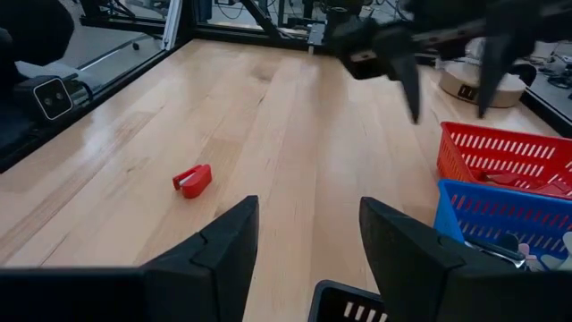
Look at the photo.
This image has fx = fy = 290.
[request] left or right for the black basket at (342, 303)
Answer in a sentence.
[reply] Horizontally, the black basket at (342, 303) is offset from the gripper to the right.
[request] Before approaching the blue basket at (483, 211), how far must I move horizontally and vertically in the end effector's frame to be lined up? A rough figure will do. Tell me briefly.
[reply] Move the gripper 17 centimeters right and 8 centimeters down.
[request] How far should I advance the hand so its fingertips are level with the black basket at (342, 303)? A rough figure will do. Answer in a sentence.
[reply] The approach-axis offset between the TCP and the black basket at (342, 303) is 3 centimeters.
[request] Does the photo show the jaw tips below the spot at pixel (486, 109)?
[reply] Yes.
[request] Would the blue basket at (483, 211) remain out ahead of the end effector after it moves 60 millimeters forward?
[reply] yes
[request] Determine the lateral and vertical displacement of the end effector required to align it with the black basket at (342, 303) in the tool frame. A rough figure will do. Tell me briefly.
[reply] The gripper should go 2 centimeters right and 8 centimeters down.
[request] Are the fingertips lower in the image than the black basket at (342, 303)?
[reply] No.
